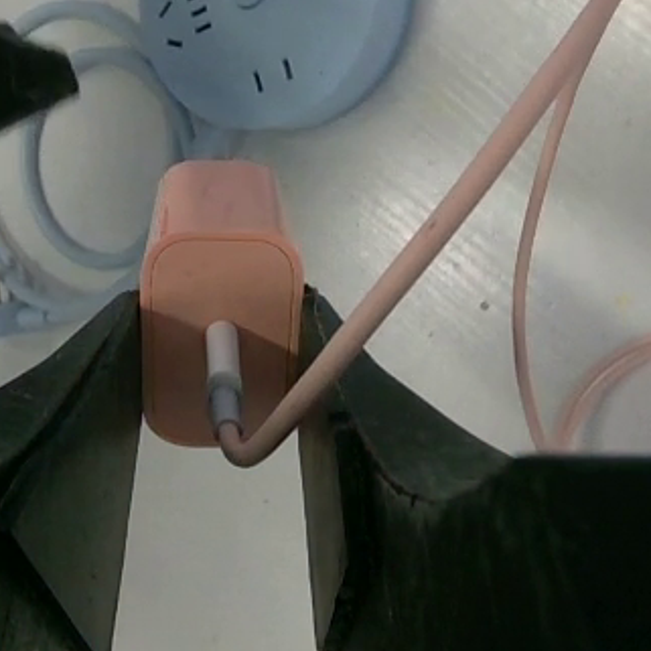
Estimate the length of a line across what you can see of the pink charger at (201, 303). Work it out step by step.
Real span ≈ 2.6 cm
Edge pixels: (140, 303), (301, 303)
Span in the image = 301 - 140 = 161 px
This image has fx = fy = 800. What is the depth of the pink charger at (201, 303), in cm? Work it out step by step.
Distance = focal length · real span / span in the image = 800 · 2.6 / 161 = 12.9 cm
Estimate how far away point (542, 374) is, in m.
0.266
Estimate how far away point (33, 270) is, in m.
0.396
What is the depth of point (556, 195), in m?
0.258
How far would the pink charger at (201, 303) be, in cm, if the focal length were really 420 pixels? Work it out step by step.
Distance = focal length · real span / span in the image = 420 · 2.6 / 161 = 6.8 cm
